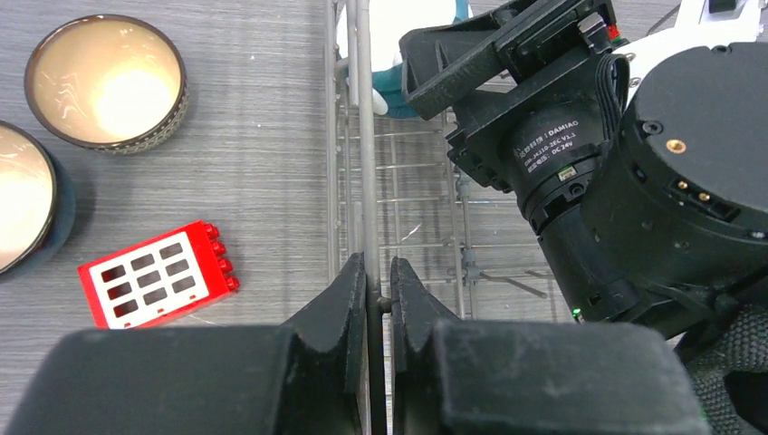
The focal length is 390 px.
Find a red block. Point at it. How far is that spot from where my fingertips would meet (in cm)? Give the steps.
Where the fingertips would meet: at (377, 267), depth ≈ 14.9 cm
Red block: at (154, 286), depth ≈ 29.6 cm
Forward = object depth - fingertip depth = 29.6 - 14.9 = 14.7 cm
Right of the fingertips ≈ -17.2 cm
Down from the fingertips ≈ 3.3 cm
Straight-line distance = √(forward² + right² + down²) = √(14.7² + (-17.2)² + 3.3²) = 22.9 cm
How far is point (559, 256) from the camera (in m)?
0.168
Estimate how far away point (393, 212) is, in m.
0.369
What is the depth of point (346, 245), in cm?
35.3
